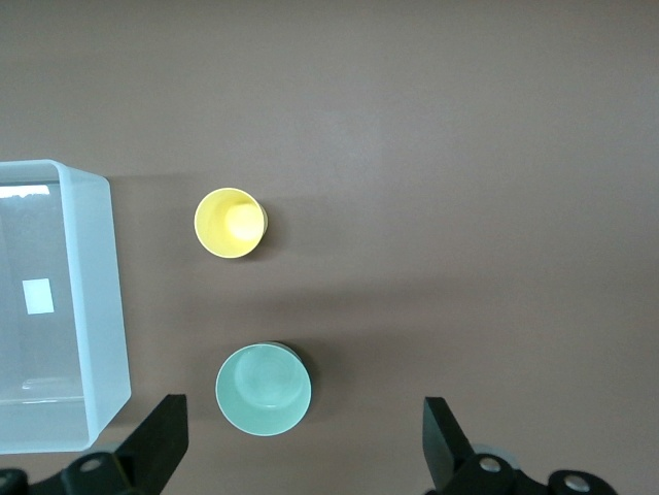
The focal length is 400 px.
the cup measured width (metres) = 0.087
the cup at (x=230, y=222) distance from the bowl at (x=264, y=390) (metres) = 0.230
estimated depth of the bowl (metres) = 0.538
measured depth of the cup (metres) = 0.508
